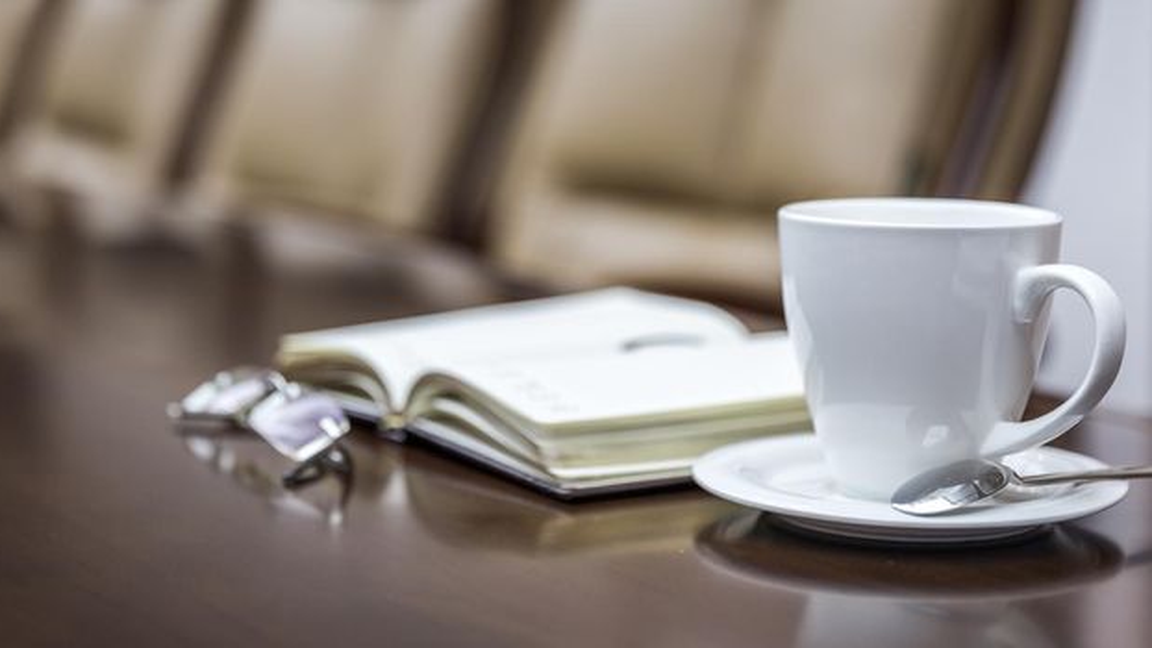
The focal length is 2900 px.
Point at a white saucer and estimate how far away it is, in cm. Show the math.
Position in the image: (841, 515)
Opposite edges: (697, 482), (1123, 497)
Size in pixels = sqrt((1123 - 697)^2 + (497 - 482)^2) = 426 px
Physical size: about 15.2 cm
Depth = focal length * physical size / size in pixels = 2900 * 15.2 / 426 = 103.5 cm
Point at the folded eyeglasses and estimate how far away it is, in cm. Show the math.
Position in the image: (271, 419)
Opposite edges: (193, 389), (349, 454)
Size in pixels = sqrt((349 - 193)^2 + (454 - 389)^2) = 169 px
Physical size: about 6.9 cm
Depth = focal length * physical size / size in pixels = 2900 * 6.9 / 169 = 118.4 cm
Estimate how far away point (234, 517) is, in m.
1.069
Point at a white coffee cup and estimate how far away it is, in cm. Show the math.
Position in the image: (928, 332)
Opposite edges: (788, 321), (1121, 343)
Size in pixels = sqrt((1121 - 788)^2 + (343 - 321)^2) = 334 px
Physical size: about 11.9 cm
Depth = focal length * physical size / size in pixels = 2900 * 11.9 / 334 = 103.3 cm
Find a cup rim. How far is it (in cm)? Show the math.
Position in the image: (910, 206)
Opposite edges: (780, 210), (1062, 217)
Size in pixels = sqrt((1062 - 780)^2 + (217 - 210)^2) = 282 px
Physical size: about 10.4 cm
Depth = focal length * physical size / size in pixels = 2900 * 10.4 / 282 = 107.0 cm
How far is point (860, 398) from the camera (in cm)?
104.6
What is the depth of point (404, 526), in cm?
106.1
